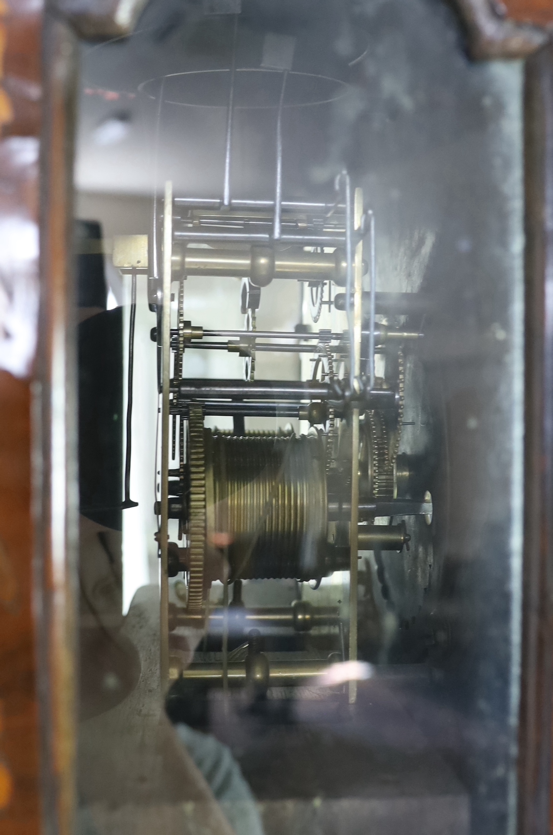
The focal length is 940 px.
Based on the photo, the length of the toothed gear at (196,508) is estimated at 7.3 cm.
